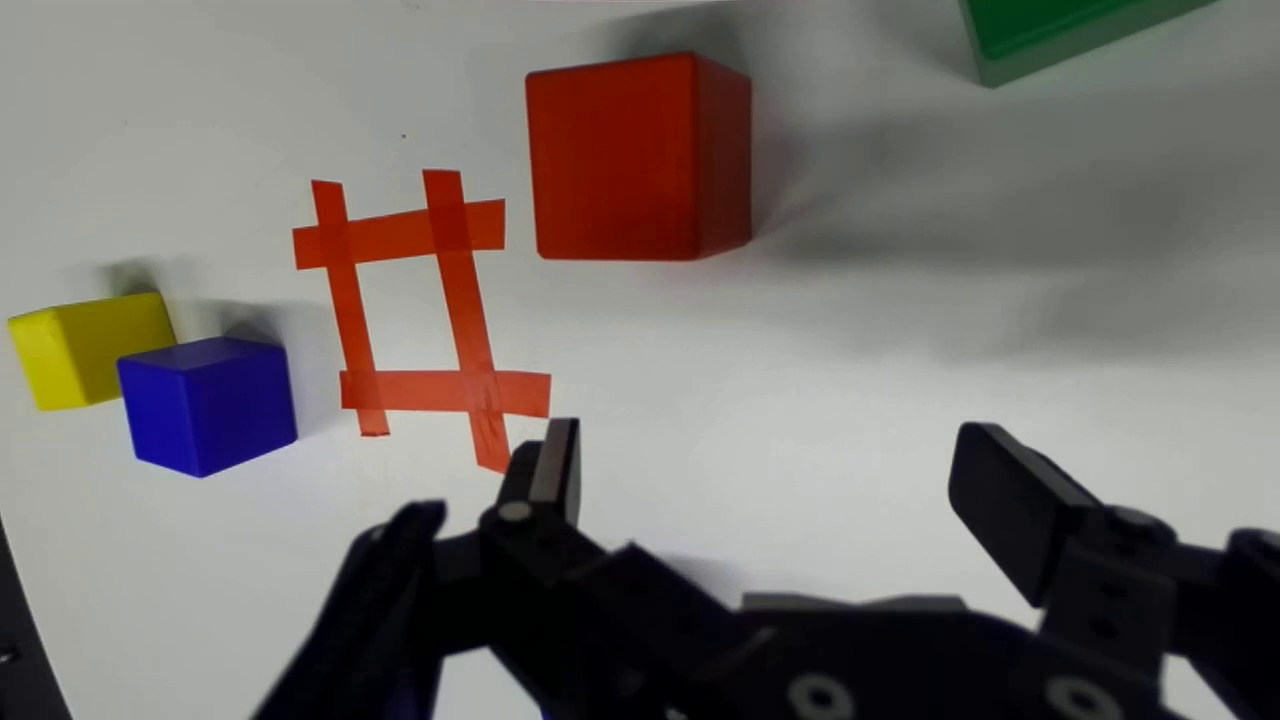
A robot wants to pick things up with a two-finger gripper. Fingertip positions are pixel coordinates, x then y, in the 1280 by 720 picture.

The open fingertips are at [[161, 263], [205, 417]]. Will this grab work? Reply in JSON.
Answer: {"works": false, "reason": "finger_hits_object"}

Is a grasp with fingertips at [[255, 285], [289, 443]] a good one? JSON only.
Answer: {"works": false, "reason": "misses"}

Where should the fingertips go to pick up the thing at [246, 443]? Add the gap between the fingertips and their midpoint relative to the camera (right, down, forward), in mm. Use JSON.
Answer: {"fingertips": [[234, 316], [247, 483]], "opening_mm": 86, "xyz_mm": [-184, 21, 324]}

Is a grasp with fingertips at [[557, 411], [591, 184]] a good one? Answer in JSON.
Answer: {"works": false, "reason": "finger_hits_object"}

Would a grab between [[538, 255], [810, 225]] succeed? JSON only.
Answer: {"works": true}

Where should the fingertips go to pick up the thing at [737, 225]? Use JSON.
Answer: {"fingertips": [[644, 29], [666, 290]]}

